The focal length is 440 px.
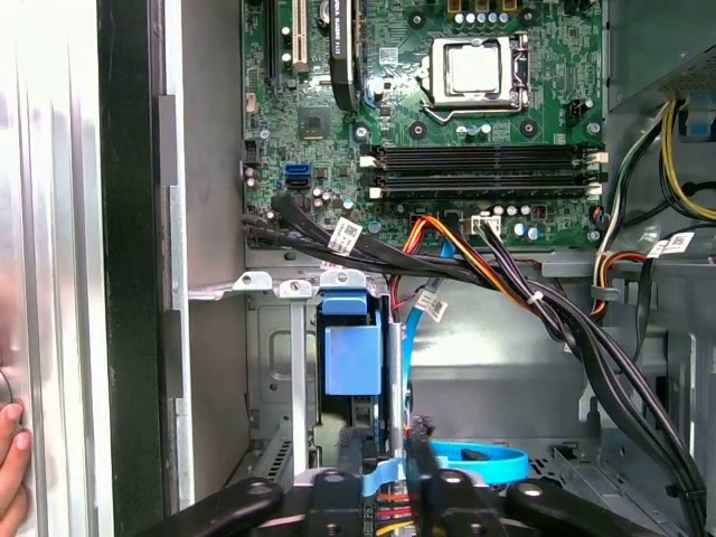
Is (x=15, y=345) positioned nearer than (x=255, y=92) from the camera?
No

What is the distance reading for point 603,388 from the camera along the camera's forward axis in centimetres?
20.6

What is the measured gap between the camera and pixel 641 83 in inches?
10.59

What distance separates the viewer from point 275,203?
10.46 inches

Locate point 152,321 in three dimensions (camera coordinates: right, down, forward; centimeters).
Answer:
(-7.1, 1.7, 15.2)

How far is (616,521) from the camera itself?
0.305ft

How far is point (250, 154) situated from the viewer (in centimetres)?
30.1

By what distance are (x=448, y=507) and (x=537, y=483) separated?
0.090 ft

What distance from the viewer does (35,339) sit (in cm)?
33.6

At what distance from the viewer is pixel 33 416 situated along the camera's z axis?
338 mm

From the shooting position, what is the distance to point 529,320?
12.63 inches

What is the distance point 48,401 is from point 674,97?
0.49 metres

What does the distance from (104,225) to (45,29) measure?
11.01 inches

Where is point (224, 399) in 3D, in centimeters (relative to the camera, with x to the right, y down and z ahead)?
(-8.1, 7.6, 26.5)

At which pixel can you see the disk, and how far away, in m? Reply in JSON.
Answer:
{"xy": [352, 360], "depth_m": 0.167}

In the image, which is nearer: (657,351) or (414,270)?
(414,270)

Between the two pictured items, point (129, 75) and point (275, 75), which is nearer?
point (129, 75)

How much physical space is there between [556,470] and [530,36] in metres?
0.29
